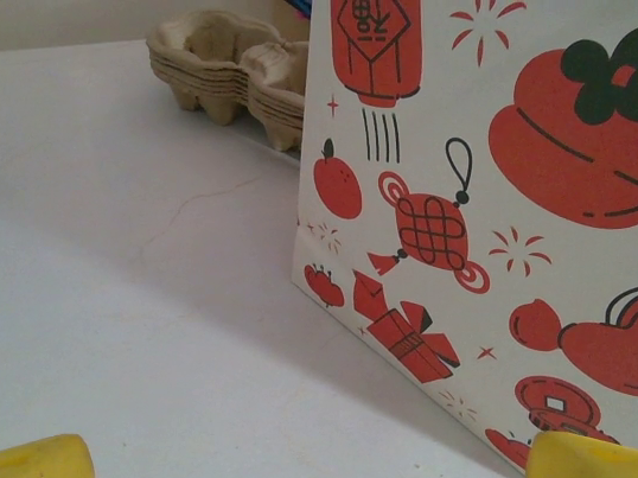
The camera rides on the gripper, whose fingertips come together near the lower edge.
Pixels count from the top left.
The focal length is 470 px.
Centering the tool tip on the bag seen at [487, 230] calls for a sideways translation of 6.9 cm to the right.
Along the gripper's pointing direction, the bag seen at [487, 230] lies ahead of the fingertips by 10.1 cm.
